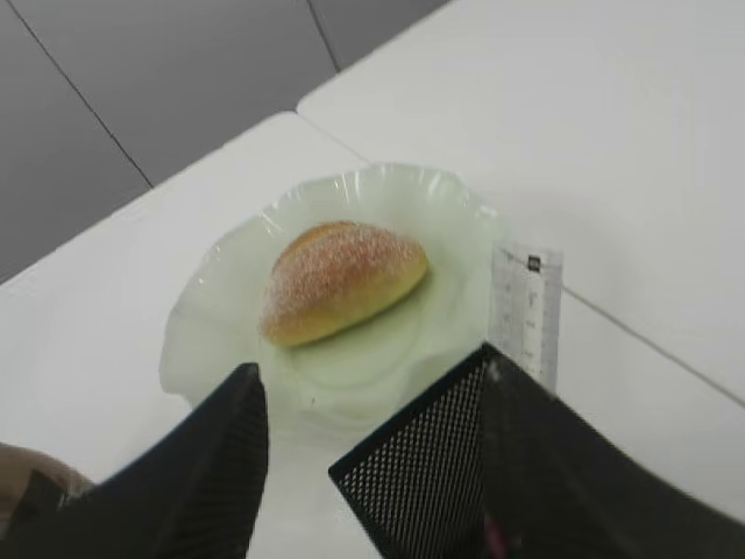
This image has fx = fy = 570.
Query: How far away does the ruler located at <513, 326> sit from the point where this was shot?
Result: About 0.19 metres.
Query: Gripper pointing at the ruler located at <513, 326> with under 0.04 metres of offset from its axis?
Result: No.
